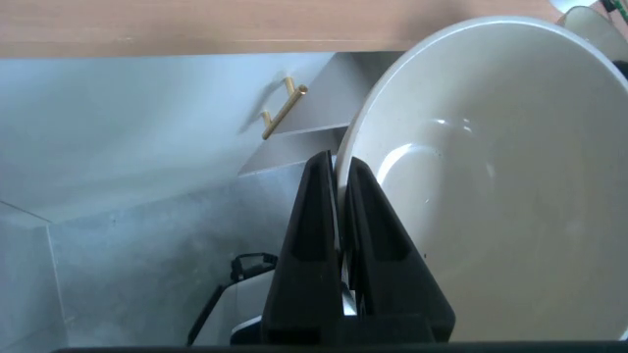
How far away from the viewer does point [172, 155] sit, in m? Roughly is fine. 0.53 metres.
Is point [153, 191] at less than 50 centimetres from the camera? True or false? False.
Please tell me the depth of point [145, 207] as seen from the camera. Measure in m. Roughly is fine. 0.86 metres.
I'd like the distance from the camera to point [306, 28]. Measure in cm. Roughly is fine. 25 centimetres.
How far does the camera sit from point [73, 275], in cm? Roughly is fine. 76 centimetres.
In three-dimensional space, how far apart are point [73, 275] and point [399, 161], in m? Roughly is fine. 0.89 metres.
